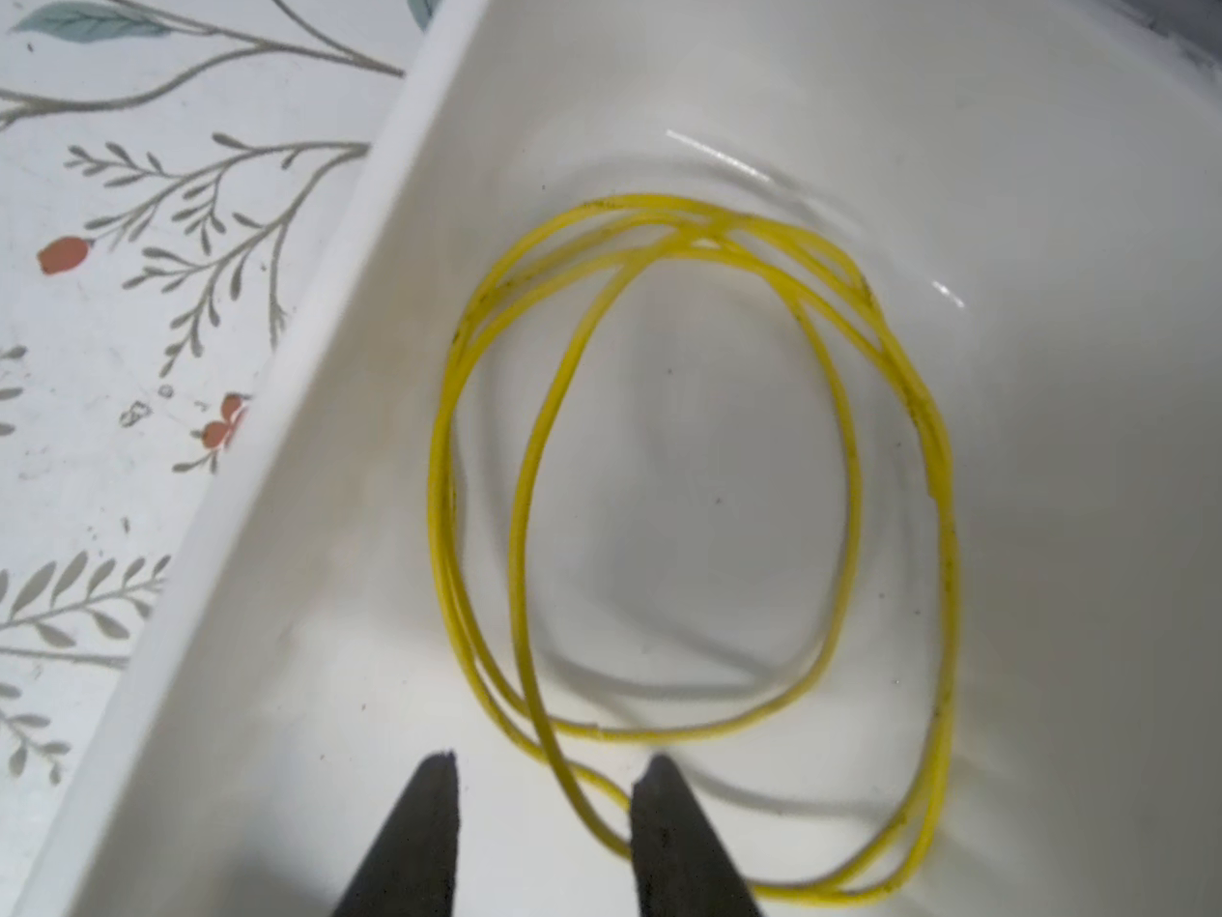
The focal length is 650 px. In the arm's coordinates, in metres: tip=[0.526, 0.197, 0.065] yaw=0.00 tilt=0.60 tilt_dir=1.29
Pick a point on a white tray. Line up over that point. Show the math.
White tray: at (1113, 358)
Spot straight below the gripper: (502, 694)
Offset right in the picture ~ 0.127 m
Offset up in the picture ~ 0.067 m
Picture right, in the arm's axes = (cos(yaw), sin(yaw)) = (cos(0.00), sin(0.00)) = (1.000, 0.000)
Picture up, in the arm's axes = (-sin(yaw), cos(yaw)) = (0.000, 1.000)
Move = offset right * picture right + offset up * picture up = 0.127 * (1.000, 0.000) + 0.067 * (0.000, 1.000) = (0.127, 0.067) m
Target = tip + move = (0.526, 0.197) + (0.127, 0.067) = (0.653, 0.264) m
Length of the move = sqrt(0.127**2 + 0.067**2) = 0.144 m
Lined up before moving (within 0.02 m)? 0.144 >= 0.02, so no
